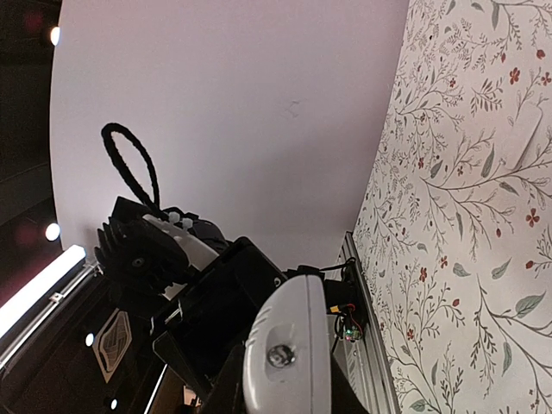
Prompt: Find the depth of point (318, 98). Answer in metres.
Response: Its depth is about 0.640 m.

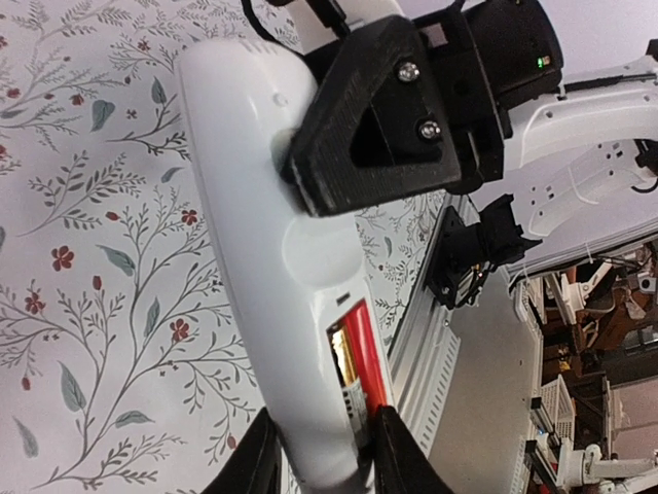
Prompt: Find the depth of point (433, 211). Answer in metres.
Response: Its depth is about 0.557 m.

